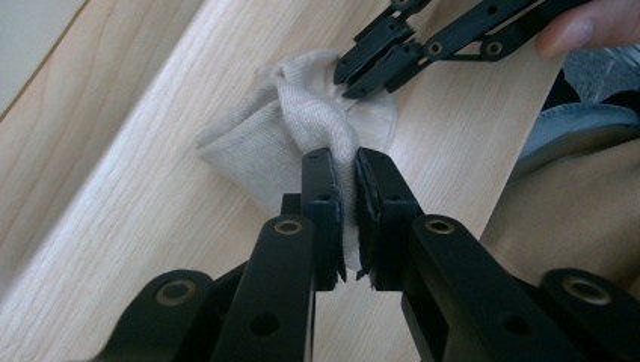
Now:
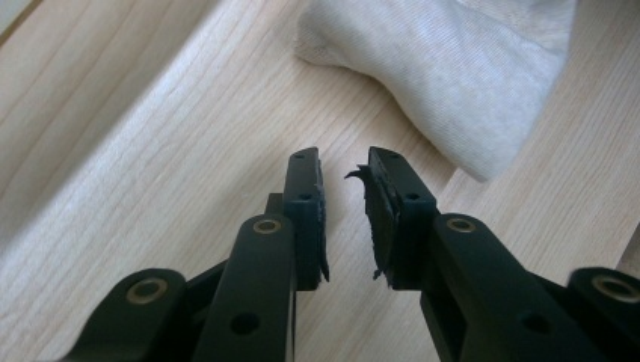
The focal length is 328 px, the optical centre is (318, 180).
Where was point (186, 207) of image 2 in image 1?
[132, 254]
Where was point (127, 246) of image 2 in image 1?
[91, 287]
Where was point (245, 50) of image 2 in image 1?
[164, 132]
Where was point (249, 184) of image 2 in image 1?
[177, 232]
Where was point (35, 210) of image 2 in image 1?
[19, 270]
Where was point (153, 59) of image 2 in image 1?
[94, 149]
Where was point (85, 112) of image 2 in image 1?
[48, 194]
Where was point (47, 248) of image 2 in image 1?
[32, 295]
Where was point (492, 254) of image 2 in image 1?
on the gripper
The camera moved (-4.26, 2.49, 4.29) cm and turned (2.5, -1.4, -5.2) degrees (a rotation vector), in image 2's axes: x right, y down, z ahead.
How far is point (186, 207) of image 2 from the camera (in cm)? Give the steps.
Match in image 1: (132, 254)
Lens distortion: small
Without the rotation = (132, 254) rotated by (-2.5, 1.4, 5.2) degrees = (134, 251)
Disparity in x = 134 - 186 = -52 px
Pixels from centre = 134 - 318 = -184 px
Depth = (focal length * move right - pixels from centre * move ahead) / disparity = (328 * (-4.26) - (-184) * 4.29) / (-52) = (-1397.28 - (-789.36)) / (-52) = -607.92 / (-52) = 11.7 cm
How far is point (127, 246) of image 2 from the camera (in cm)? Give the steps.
Match in image 1: (91, 287)
Lens distortion: small
Without the rotation = (91, 287) rotated by (-2.5, 1.4, 5.2) degrees = (90, 280)
Disparity in x = 90 - 127 = -37 px
Pixels from centre = 90 - 318 = -228 px
Depth = (focal length * move right - pixels from centre * move ahead) / disparity = (328 * (-4.26) - (-228) * 4.29) / (-37) = (-1397.28 - (-978.12)) / (-37) = -419.16 / (-37) = 11.3 cm
